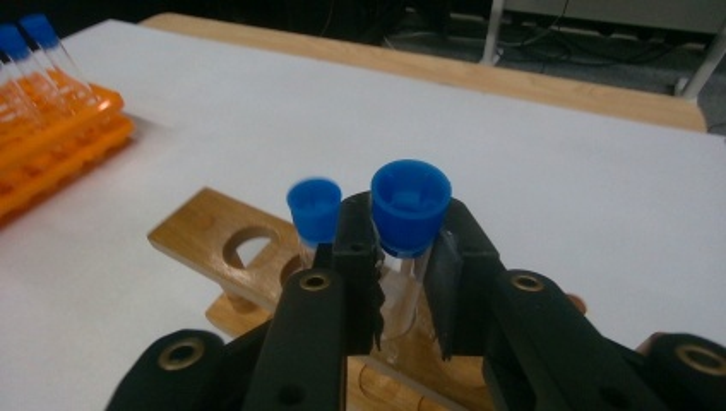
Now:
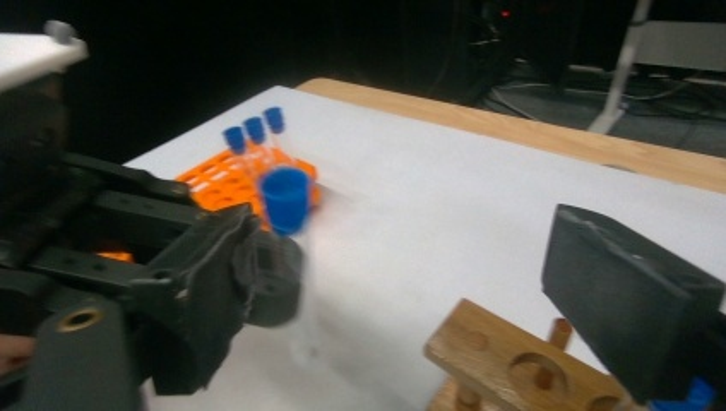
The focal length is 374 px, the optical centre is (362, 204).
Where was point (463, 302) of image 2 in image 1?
[203, 191]
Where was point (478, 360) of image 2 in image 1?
[198, 239]
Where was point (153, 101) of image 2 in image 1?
out of view
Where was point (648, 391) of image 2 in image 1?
on the gripper
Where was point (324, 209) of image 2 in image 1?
[142, 142]
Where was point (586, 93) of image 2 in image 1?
[468, 41]
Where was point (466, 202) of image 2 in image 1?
[293, 124]
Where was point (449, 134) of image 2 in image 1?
[289, 61]
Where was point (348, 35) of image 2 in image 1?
out of view
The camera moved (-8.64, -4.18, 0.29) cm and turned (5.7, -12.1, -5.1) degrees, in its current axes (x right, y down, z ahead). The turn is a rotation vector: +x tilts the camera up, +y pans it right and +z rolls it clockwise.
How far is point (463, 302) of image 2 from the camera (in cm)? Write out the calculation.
Match in image 1: (203, 191)
Lens distortion: small
With the camera's turn undone = (203, 191) rotated by (-5.7, 12.1, 5.1) degrees = (290, 218)
Parallax in x = 290 − 463 = -173 px
Pixels from centre = 290 − 362 = -72 px
Depth = (focal length × move right − pixels from centre × move ahead) ÷ parallax = (374 × (-8.64) − (-72) × 0.29) ÷ (-173) = (-3231.36 − (-20.88)) ÷ (-173) = -3210.48 ÷ (-173) = 18.6 cm
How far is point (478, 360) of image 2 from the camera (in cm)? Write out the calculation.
Match in image 1: (198, 239)
Lens distortion: small
With the camera's turn undone = (198, 239) rotated by (-5.7, 12.1, 5.1) degrees = (280, 263)
Parallax in x = 280 − 478 = -198 px
Pixels from centre = 280 − 362 = -82 px
Depth = (focal length × move right − pixels from centre × move ahead) ÷ parallax = (374 × (-8.64) − (-82) × 0.29) ÷ (-198) = (-3231.36 − (-23.78)) ÷ (-198) = -3207.58 ÷ (-198) = 16.2 cm
